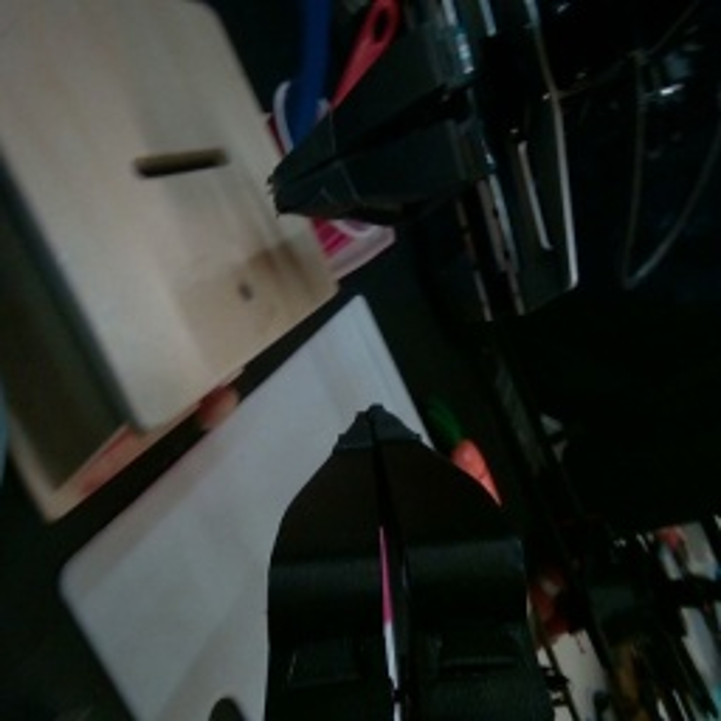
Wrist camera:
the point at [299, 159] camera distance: 0.184 m.
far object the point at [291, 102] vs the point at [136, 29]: The point at [291, 102].
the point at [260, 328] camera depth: 0.203 m.
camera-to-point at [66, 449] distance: 0.195 m.
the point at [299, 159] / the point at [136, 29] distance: 0.089 m.
